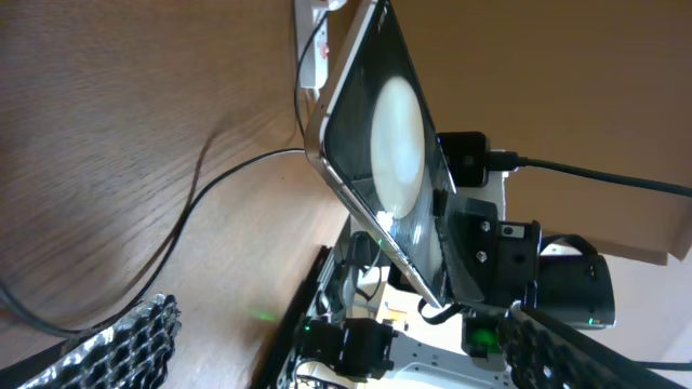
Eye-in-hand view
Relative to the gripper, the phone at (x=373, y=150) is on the right.
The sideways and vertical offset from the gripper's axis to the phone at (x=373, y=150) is 1.0 centimeters to the right and 3.2 centimeters up.
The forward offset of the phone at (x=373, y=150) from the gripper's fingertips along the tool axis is 4.7 centimeters.
